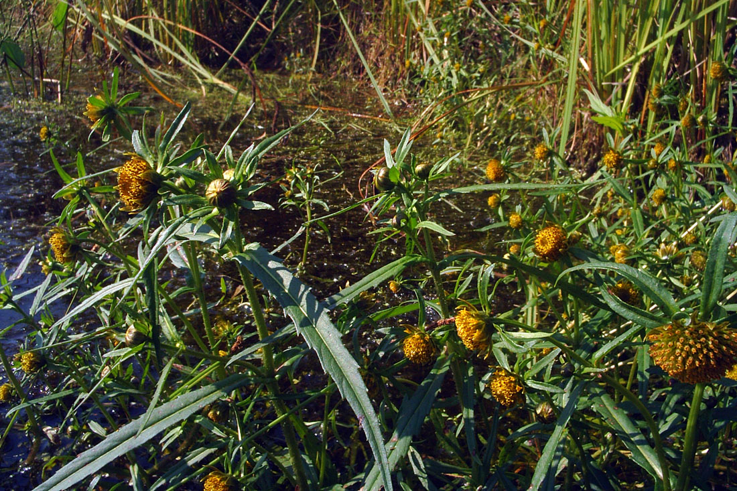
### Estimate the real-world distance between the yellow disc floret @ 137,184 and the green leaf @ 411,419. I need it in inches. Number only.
5.3

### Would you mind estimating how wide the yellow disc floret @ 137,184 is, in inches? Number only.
0.8

